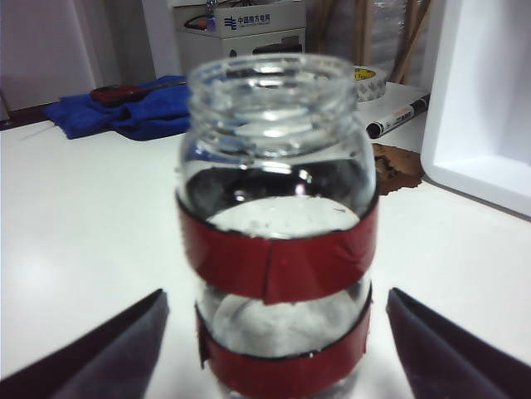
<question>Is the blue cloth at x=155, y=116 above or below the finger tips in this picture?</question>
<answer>above</answer>
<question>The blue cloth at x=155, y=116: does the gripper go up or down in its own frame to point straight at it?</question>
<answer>down</answer>
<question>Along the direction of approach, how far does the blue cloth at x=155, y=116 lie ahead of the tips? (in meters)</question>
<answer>0.337 meters</answer>
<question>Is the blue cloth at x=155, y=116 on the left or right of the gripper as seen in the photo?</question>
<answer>left</answer>
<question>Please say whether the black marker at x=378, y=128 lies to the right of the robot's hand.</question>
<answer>yes</answer>
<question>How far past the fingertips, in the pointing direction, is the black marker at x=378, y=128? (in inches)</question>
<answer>12.5 inches</answer>
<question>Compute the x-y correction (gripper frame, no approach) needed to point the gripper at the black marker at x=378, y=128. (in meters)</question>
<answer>0.116 meters right and 0.063 meters down</answer>
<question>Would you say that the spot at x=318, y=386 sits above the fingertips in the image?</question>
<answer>no</answer>
